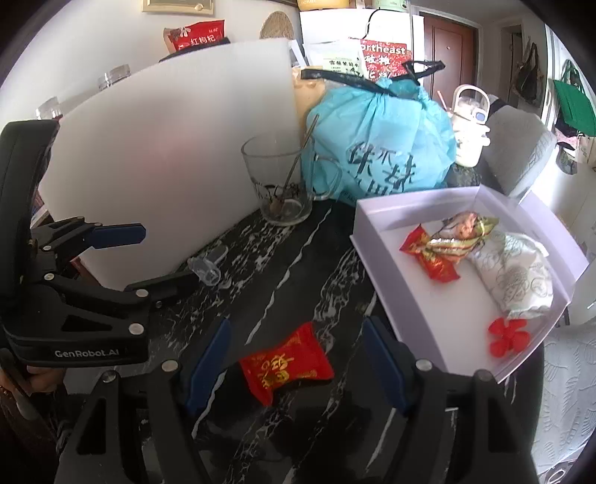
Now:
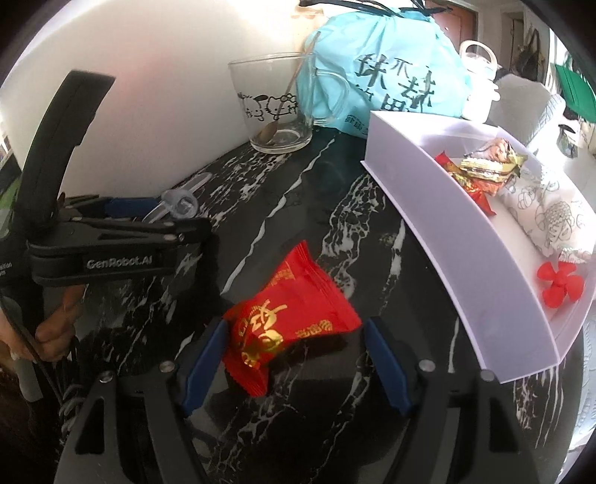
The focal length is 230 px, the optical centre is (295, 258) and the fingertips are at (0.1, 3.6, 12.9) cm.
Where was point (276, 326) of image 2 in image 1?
[286, 369]
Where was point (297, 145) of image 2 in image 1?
[300, 217]
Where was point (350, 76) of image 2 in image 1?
[343, 164]
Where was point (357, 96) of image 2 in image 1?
[350, 177]
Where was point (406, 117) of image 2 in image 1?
[388, 201]
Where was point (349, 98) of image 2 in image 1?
[343, 177]
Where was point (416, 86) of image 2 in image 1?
[397, 172]
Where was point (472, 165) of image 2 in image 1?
[437, 244]
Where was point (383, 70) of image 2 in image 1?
[370, 160]
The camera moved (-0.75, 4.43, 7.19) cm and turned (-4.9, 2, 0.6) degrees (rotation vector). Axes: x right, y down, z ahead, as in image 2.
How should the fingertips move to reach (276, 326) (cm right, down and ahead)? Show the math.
In image 1: (286, 369)
Lens distortion: too large to triangulate
Estimated depth: about 9.7 cm
Right of the camera = (x - centre x) * depth / focal length = (276 - 295) * 9.7 / 230 = -0.8 cm
Down from the camera = (y - centre y) * depth / focal length = (326 - 258) * 9.7 / 230 = 2.9 cm
From the fingertips = (right, down, depth) - fingertips = (-0.8, 2.9, 9.7) - (0.1, 3.6, 12.9) = (-0.9, -0.7, -3.2) cm
Between the fingers? maybe
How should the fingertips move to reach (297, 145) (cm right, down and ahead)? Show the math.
In image 1: (300, 217)
Lens distortion: too large to triangulate
Estimated depth: about 22.7 cm
Right of the camera: about 0.3 cm
Down from the camera: about -12.2 cm
From the fingertips = (right, down, depth) - fingertips = (0.3, -12.2, 22.7) - (0.1, 3.6, 12.9) = (0.2, -15.8, 9.8) cm
Between the fingers? no
